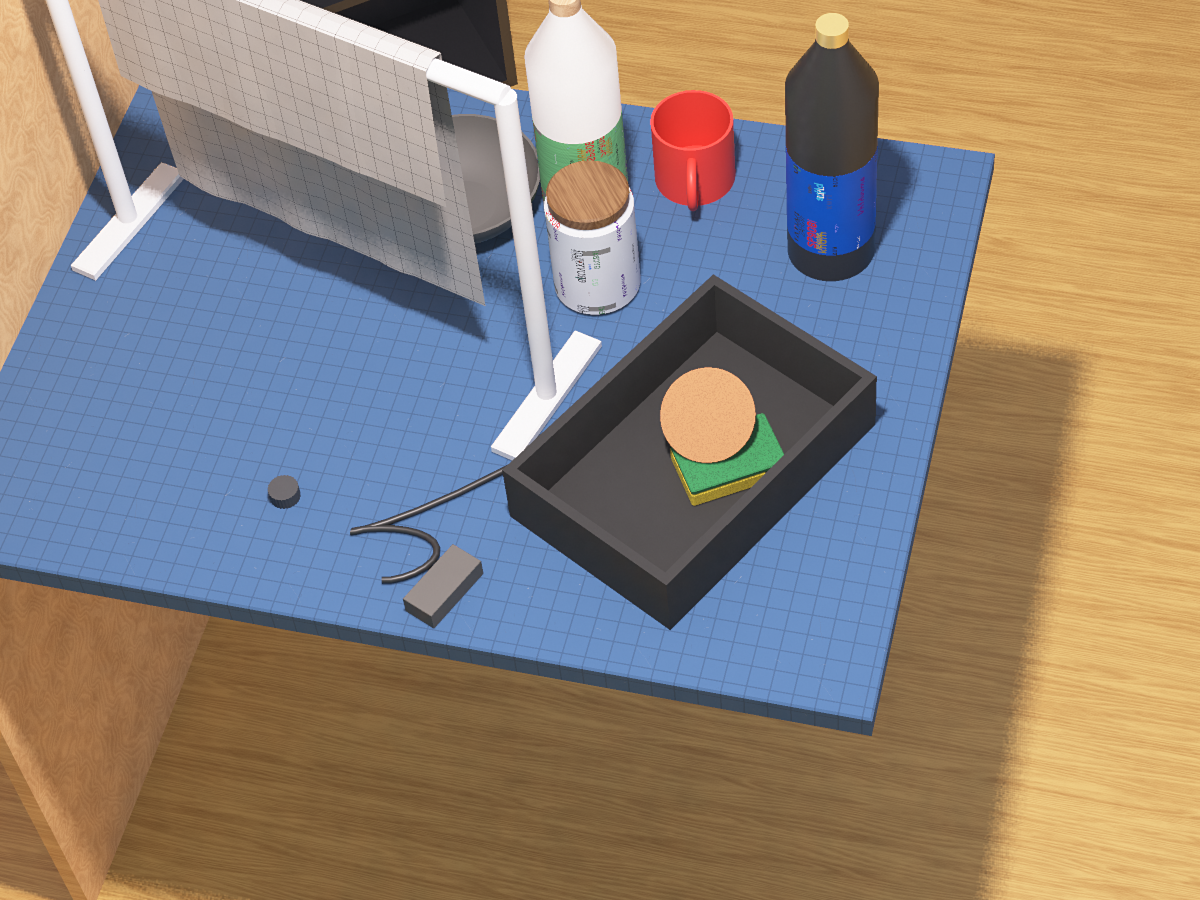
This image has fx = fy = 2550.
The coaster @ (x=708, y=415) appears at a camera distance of 7.8 feet.
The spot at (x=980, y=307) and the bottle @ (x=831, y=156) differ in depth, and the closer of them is the bottle @ (x=831, y=156).
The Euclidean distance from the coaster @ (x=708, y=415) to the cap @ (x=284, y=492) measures 1.3 feet.
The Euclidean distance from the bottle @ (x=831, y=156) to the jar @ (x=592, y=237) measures 0.8 feet.
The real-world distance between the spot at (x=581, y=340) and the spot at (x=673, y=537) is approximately 0.8 feet.
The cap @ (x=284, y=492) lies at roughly 7.9 feet from the camera.
